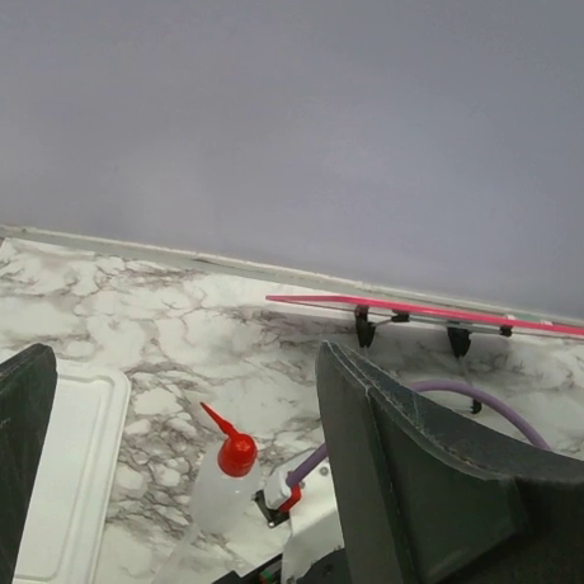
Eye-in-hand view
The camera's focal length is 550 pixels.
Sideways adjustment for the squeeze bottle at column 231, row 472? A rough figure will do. 1 in right
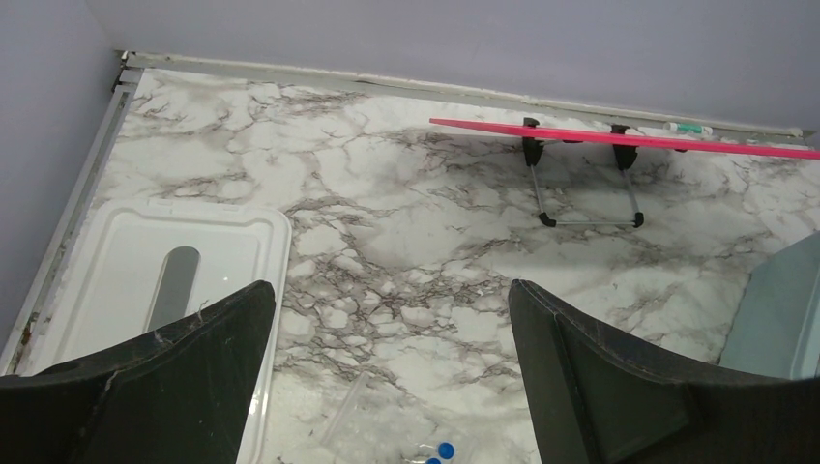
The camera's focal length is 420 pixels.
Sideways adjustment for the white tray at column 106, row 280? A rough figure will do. 12 in left
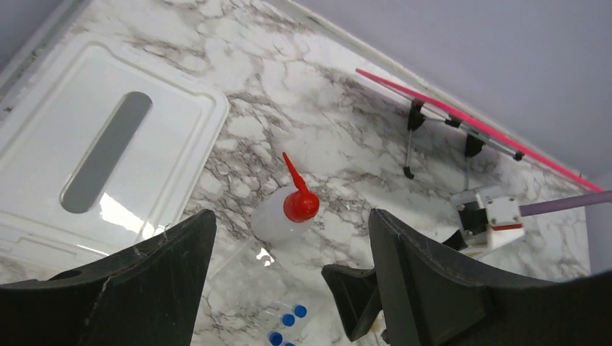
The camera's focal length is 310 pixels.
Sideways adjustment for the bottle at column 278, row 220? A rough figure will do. 1 in left
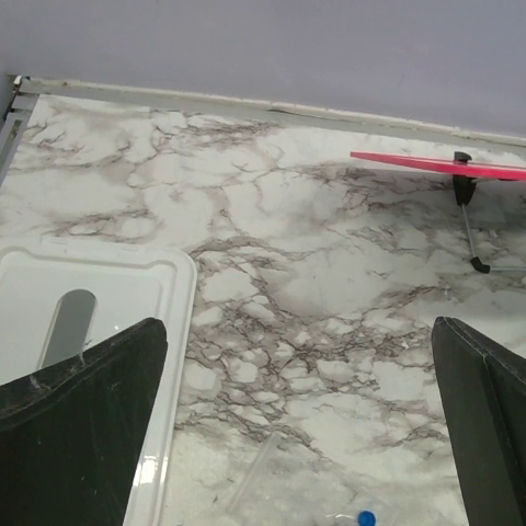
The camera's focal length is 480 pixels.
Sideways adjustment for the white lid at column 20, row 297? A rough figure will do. 11 in left
